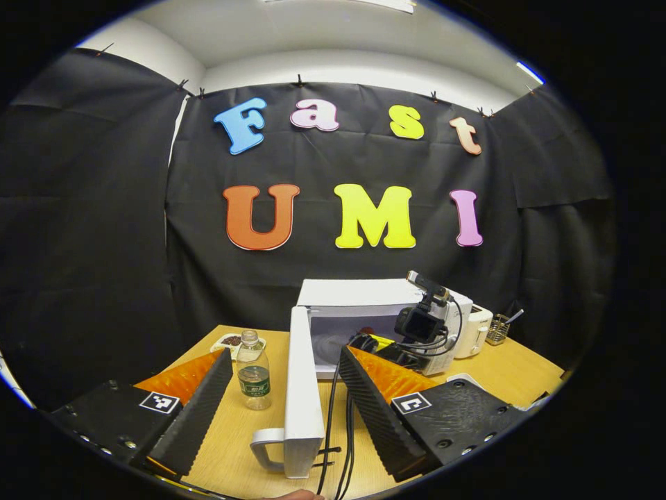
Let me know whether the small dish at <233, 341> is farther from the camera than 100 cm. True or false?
false
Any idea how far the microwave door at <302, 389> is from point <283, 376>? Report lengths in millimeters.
386 mm
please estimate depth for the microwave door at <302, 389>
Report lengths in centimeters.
16.8 cm
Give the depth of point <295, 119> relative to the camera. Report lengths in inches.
33.1 in
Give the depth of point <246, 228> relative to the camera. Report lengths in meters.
0.820 m
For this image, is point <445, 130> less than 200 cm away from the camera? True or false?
true
